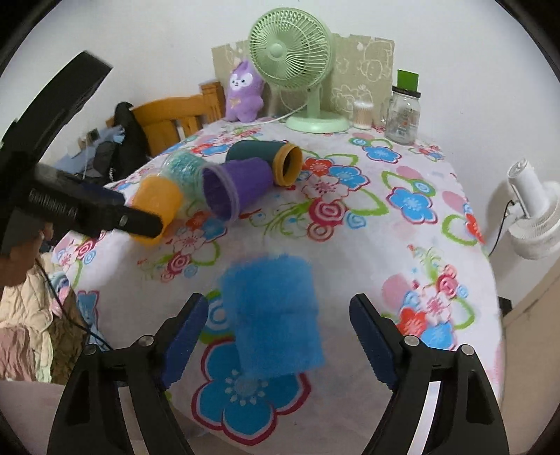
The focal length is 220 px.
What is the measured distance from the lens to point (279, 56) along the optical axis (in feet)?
1.092

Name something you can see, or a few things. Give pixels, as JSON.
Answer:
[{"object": "blue cup", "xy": [277, 315]}]

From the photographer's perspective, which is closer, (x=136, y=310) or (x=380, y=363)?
(x=380, y=363)

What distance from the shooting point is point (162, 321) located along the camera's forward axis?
172mm

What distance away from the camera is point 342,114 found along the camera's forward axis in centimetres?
56.1

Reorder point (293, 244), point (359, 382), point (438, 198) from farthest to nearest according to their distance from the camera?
point (438, 198) → point (293, 244) → point (359, 382)

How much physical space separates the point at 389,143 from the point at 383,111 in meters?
0.168

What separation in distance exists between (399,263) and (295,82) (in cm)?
42.7

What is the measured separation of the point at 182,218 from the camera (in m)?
0.278

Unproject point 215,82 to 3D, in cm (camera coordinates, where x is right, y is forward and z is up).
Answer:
(-22.0, 58.6, 55.0)

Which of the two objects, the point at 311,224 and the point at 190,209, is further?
the point at 190,209

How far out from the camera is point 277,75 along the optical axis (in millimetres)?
379

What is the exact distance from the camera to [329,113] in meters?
0.539

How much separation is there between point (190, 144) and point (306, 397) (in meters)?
0.597

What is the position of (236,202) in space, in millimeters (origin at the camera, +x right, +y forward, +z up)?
(-45, 223, 39)

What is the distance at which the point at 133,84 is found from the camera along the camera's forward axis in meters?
0.714

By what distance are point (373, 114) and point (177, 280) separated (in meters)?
0.646

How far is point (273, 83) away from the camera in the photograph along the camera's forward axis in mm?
416
